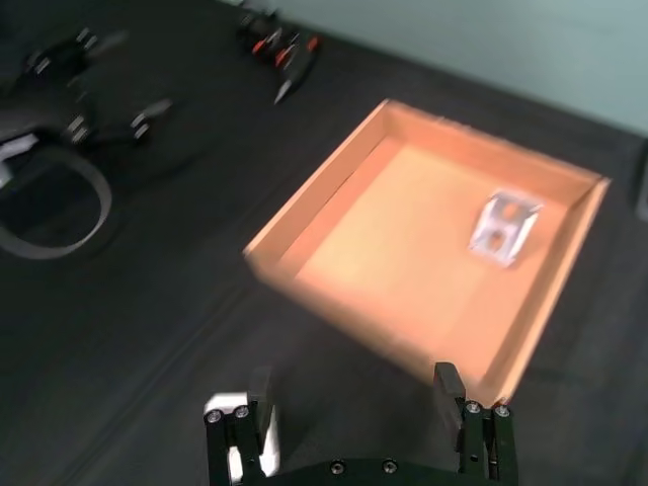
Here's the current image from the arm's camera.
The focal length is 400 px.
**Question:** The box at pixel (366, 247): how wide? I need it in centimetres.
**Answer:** 20.1

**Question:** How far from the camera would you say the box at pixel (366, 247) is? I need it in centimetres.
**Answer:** 33.6

